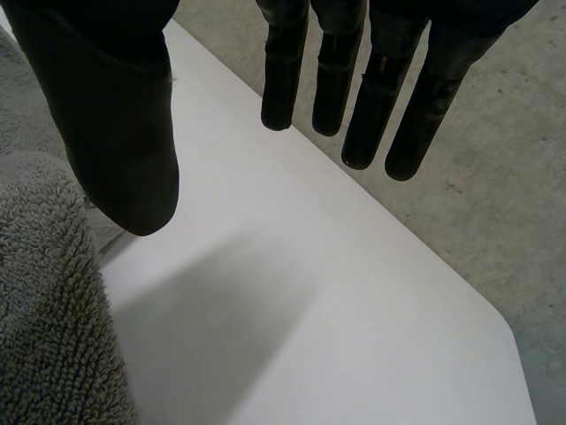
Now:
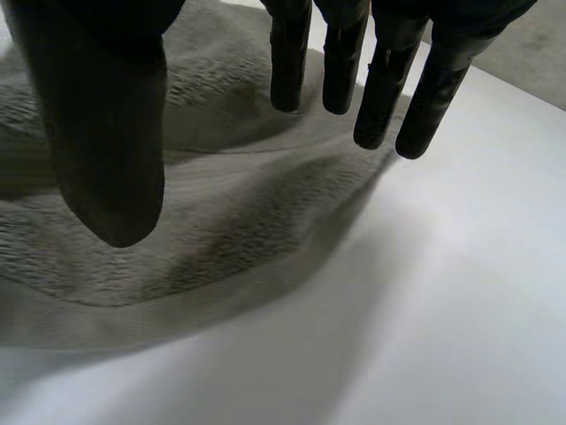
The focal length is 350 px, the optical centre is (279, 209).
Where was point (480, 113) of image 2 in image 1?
[280, 187]
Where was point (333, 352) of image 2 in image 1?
out of view
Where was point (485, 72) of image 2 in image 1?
[312, 142]
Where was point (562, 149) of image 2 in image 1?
[344, 232]
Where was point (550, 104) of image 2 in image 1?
[357, 183]
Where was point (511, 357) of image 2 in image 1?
out of view
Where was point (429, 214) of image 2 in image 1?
[131, 318]
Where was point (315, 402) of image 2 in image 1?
out of view
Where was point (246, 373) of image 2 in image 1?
out of view
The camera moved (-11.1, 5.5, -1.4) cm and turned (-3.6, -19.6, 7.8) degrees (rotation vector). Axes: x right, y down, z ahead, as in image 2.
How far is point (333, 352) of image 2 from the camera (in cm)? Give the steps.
Match in image 1: out of view, so can't triangulate
Estimated depth ≈ 15.4 cm
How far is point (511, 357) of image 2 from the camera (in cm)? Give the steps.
Match in image 1: out of view, so can't triangulate
Estimated depth ≈ 17.6 cm
